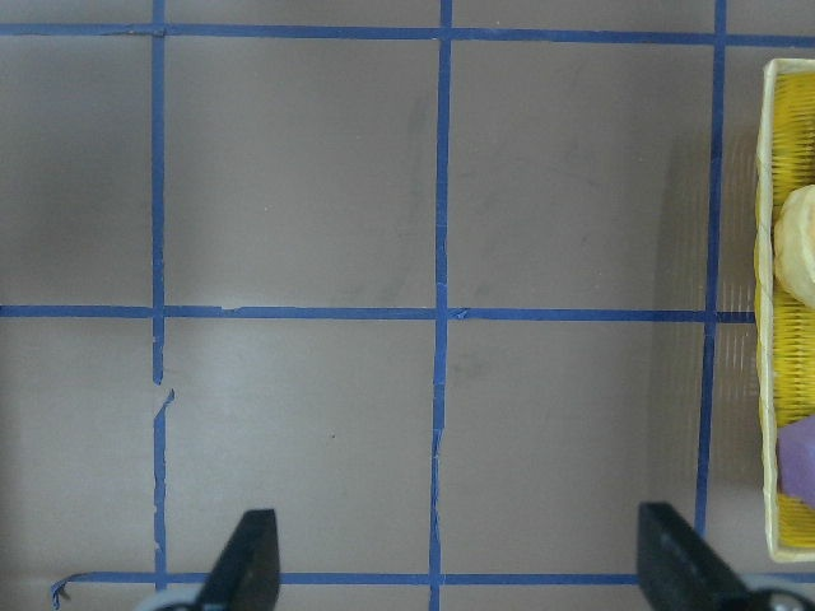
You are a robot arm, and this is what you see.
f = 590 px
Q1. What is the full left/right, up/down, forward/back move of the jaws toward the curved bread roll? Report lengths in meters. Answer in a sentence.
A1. That's 0.290 meters to the right, 0.078 meters up and 0.320 meters forward.

